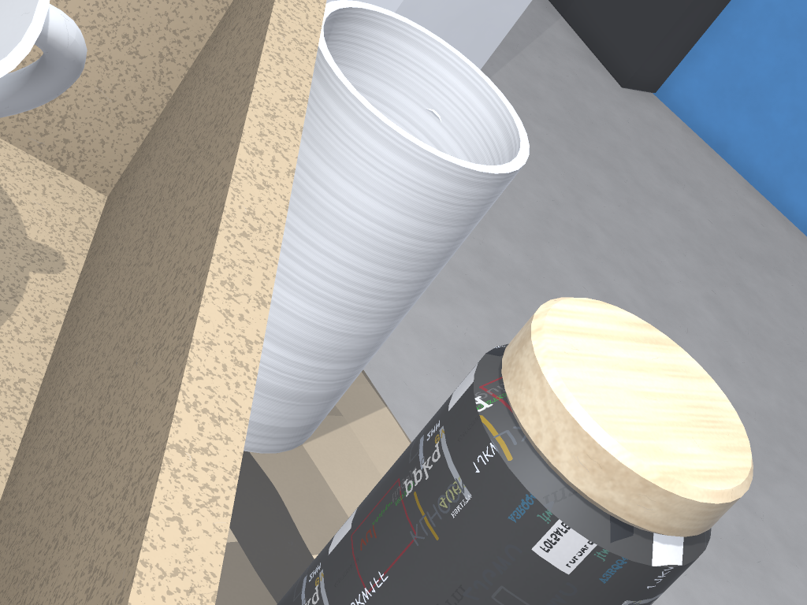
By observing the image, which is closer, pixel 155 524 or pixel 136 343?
pixel 155 524

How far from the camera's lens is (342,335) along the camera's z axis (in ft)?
1.588

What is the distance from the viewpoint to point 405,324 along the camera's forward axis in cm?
197.5

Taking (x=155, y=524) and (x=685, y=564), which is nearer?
(x=155, y=524)

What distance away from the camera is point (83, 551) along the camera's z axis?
309mm

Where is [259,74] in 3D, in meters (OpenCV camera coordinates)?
(-0.033, -0.052, 0.406)

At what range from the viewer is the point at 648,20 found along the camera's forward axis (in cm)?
285.7

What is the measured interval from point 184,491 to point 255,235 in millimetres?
81

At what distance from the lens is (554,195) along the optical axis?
8.021 ft

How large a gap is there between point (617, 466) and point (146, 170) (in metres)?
0.194

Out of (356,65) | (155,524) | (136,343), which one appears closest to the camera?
(155,524)

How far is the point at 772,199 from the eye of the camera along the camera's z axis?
9.505 ft

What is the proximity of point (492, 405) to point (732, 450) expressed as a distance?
0.054 metres

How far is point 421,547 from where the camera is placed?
386mm

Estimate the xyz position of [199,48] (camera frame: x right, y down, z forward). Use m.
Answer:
(-0.060, -0.075, 0.525)

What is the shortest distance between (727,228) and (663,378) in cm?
236.8

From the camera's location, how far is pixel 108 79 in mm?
532

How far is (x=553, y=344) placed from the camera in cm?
37.6

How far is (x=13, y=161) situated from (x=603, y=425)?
0.247 metres

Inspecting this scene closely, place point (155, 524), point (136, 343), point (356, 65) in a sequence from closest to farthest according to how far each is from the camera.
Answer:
point (155, 524) → point (136, 343) → point (356, 65)

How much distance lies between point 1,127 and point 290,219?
0.125 metres

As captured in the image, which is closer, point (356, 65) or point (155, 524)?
point (155, 524)

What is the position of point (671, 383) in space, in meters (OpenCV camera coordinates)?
(0.059, 0.018, 0.393)
